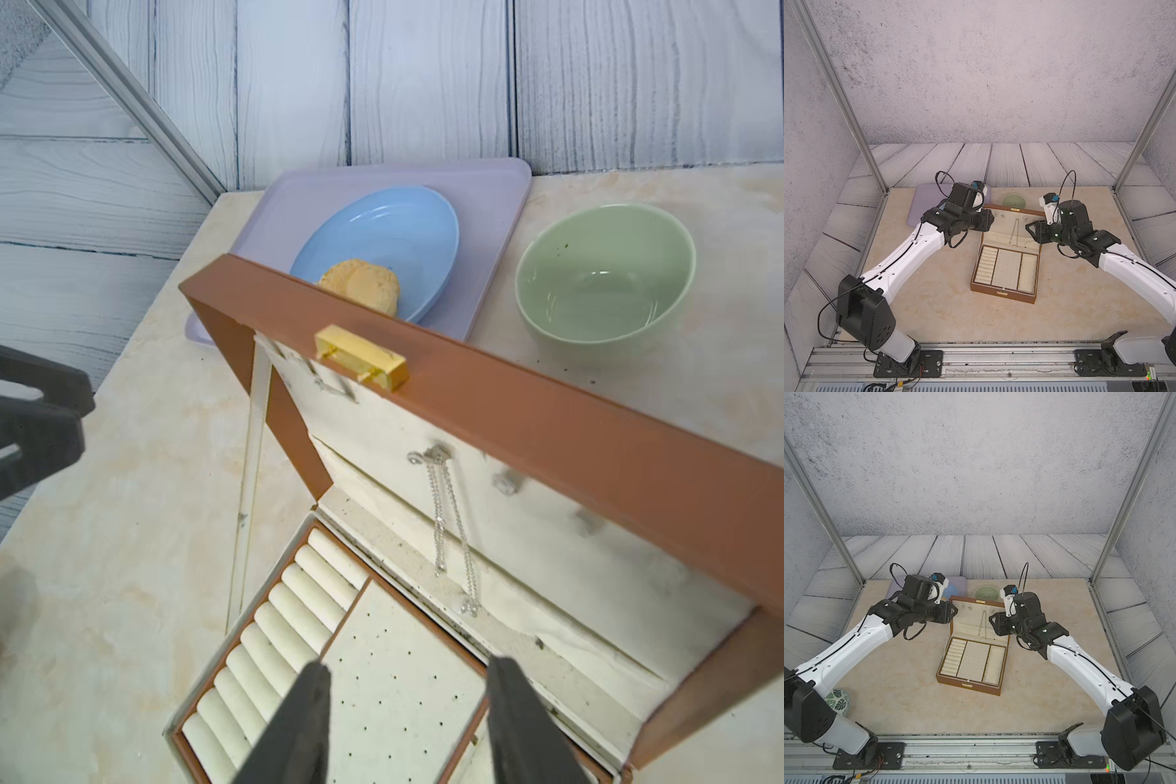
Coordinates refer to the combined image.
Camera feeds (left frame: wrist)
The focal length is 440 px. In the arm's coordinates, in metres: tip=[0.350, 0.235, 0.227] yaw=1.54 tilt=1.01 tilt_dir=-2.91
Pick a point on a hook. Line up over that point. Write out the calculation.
Hook: at (434, 453)
Where the gripper would land: (539, 669)
Gap right in the picture ≈ -0.007 m
Gap up in the picture ≈ 0.065 m
Picture right, in the arm's axes = (cos(yaw), sin(yaw)) = (cos(1.54), sin(1.54)) = (0.031, 1.000)
Picture up, in the arm's axes = (-sin(yaw), cos(yaw)) = (-1.000, 0.031)
Move = gap right × picture right + gap up × picture up = -0.007 × (0.031, 1.000) + 0.065 × (-1.000, 0.031) = (-0.065, -0.005) m
Target = tip + move = (0.350, 0.235) + (-0.065, -0.005) = (0.285, 0.230) m
Length of the move = √((-0.065)² + (-0.005)²) = 0.065 m
Already lined up (within 0.02 m)? 0.065 ≥ 0.02, so no
